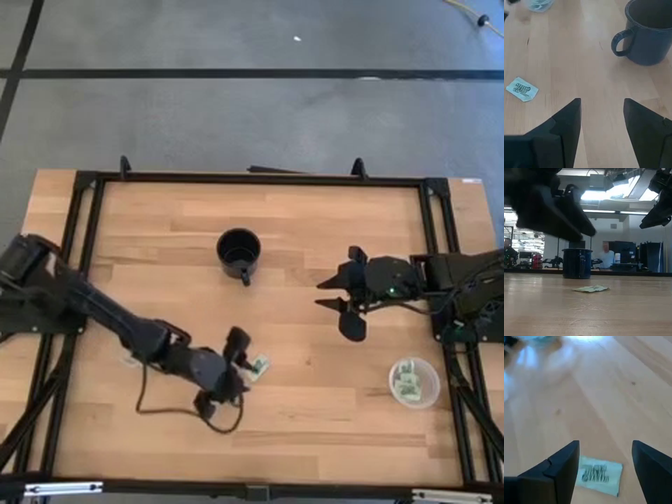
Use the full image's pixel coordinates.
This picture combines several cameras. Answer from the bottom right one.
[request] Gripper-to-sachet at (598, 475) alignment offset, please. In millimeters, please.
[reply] left: 3 millimeters / down: 65 millimeters
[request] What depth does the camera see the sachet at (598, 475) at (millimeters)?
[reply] 178 millimeters
